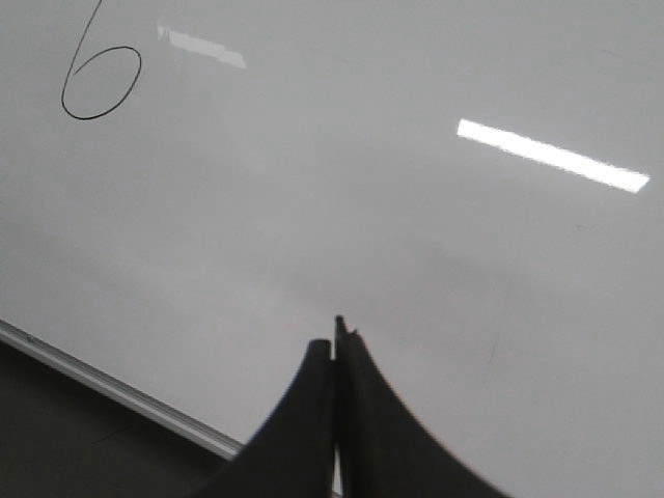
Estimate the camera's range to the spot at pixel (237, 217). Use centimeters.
38.2 centimeters.
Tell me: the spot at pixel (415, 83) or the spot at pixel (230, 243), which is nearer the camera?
The spot at pixel (415, 83).
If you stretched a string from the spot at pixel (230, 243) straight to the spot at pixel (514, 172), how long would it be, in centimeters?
20.6 centimeters.
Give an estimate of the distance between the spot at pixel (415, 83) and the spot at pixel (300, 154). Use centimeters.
9.1 centimeters.
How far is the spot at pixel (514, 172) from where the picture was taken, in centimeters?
32.3 centimeters.
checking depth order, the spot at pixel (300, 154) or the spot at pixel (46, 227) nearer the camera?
The spot at pixel (300, 154).
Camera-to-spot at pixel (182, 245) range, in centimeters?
39.8 centimeters.
